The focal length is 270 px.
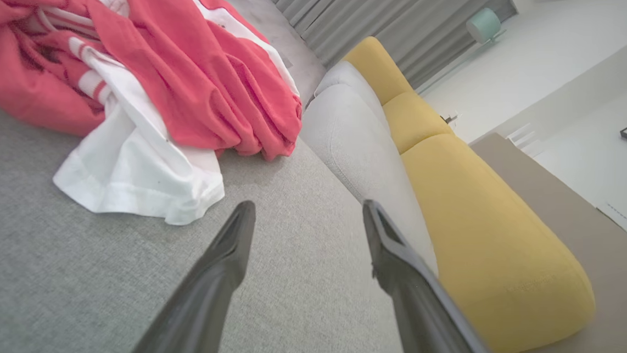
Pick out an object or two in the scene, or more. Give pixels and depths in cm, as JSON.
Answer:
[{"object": "garment", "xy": [188, 79], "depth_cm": 17.7}]

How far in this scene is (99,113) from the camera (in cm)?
15.0

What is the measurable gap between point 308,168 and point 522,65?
2.613m

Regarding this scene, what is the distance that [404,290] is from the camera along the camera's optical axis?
7.0cm

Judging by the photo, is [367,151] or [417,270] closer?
[417,270]

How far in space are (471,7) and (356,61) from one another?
1.700 metres

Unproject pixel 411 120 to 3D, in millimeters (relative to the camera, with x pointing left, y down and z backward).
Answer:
(-726, -414, -2019)

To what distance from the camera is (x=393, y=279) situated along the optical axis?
0.253ft

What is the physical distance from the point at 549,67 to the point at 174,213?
2.578 m

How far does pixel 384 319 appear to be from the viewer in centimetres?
29.4

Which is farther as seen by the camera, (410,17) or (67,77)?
(410,17)

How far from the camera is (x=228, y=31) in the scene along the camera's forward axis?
230mm

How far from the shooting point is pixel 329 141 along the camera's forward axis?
72.5 cm

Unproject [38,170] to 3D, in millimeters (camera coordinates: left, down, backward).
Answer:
(147, -4, -135)

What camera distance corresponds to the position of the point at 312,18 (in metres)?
3.379

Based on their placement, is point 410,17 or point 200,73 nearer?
point 200,73

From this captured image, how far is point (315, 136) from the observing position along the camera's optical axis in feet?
2.573

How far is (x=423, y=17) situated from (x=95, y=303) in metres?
3.964
